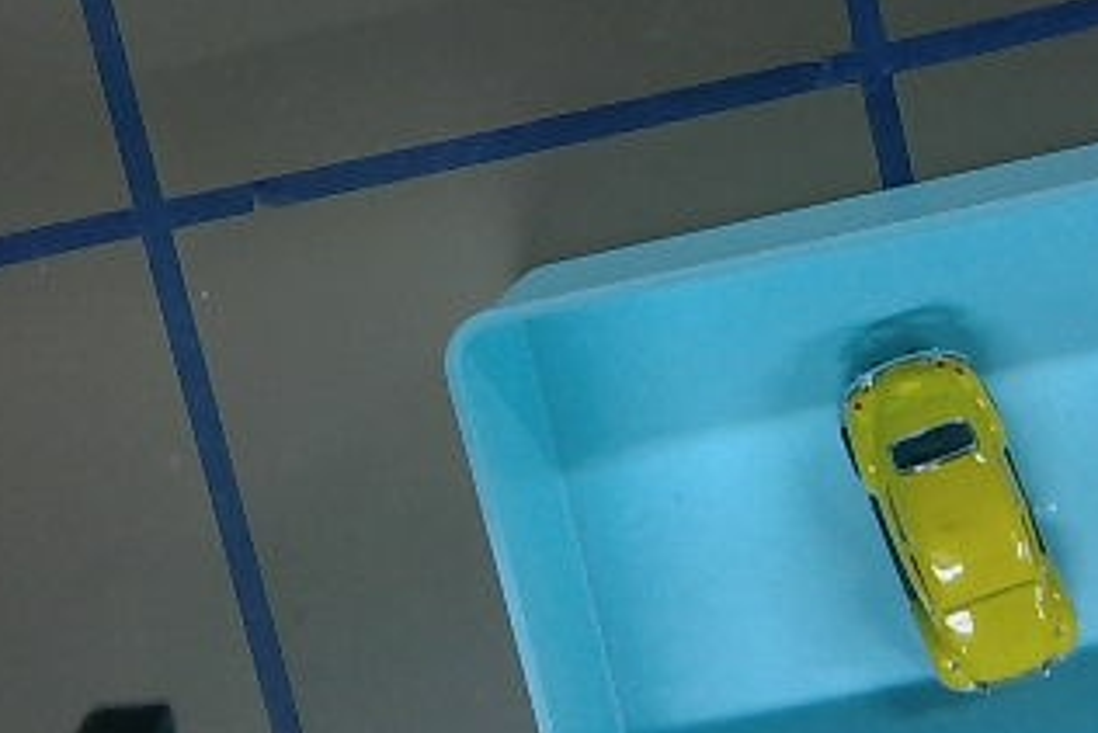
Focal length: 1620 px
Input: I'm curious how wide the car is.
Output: Approx. 4.4 cm.
